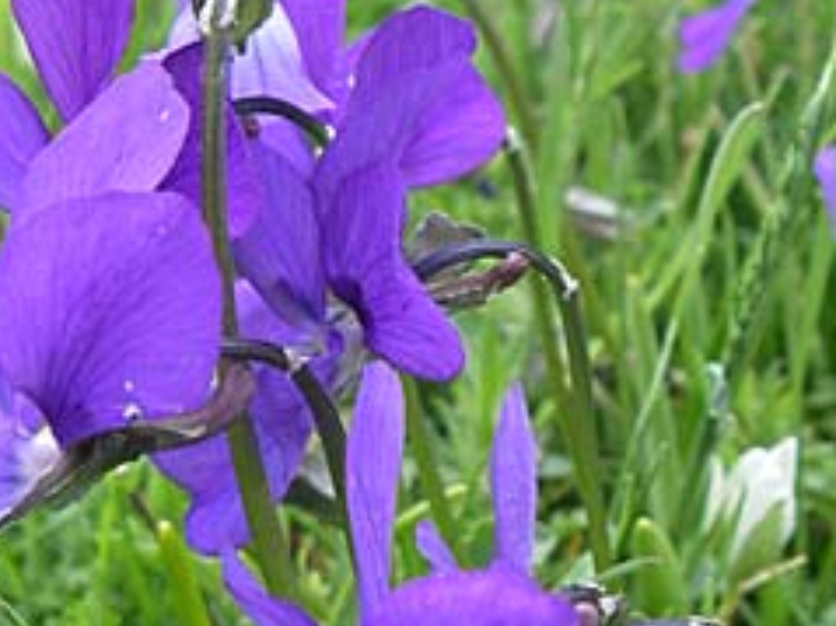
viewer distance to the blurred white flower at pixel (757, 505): 12.5 inches.
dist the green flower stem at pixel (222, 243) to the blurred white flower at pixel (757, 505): 3.6 inches.
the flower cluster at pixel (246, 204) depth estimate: 9.5 inches.
